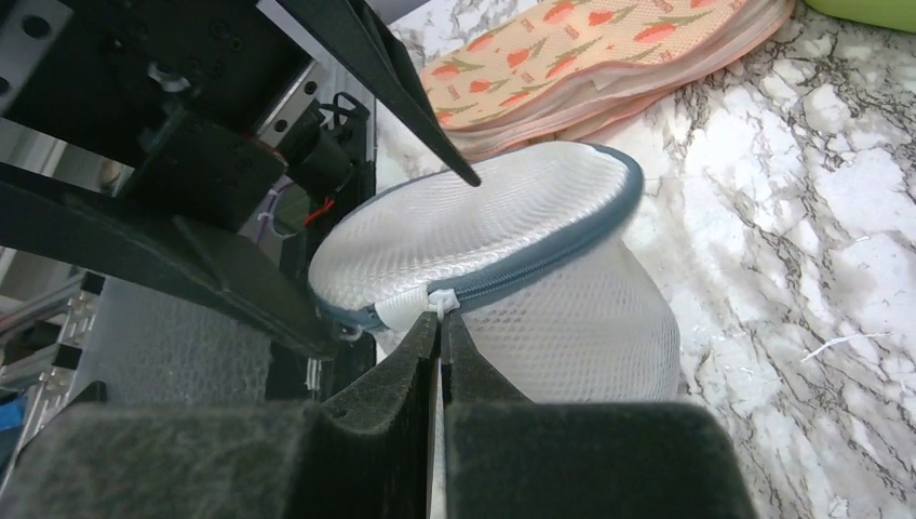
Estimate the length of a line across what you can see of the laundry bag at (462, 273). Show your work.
Real size ≈ 13.3 cm
Endpoints: (309, 278), (643, 269)
Apparent size = √((643 − 309)² + (278 − 269)²) = 334 px
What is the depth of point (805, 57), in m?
0.33
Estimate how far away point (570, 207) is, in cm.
16.1
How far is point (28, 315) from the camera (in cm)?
72.8
